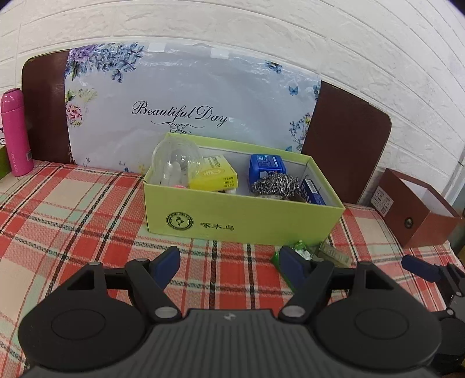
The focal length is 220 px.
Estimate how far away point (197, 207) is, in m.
0.263
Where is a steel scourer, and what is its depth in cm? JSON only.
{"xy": [275, 185], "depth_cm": 32.5}
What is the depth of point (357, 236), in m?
0.370
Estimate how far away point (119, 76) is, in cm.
29.8
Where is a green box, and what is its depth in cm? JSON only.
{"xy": [241, 217], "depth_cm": 27.7}
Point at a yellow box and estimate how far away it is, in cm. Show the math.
Pixel: (214, 176)
Edge pixels: (191, 176), (235, 171)
Size in pixels = √((235 - 191)² + (176 - 171)²) = 44 px
Real size ≈ 6.1 cm
Distance from the camera = focal length × real size / size in pixels = 220 × 6.1 / 44 = 30.5 cm
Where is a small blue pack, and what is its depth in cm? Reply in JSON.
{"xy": [312, 190], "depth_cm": 35.3}
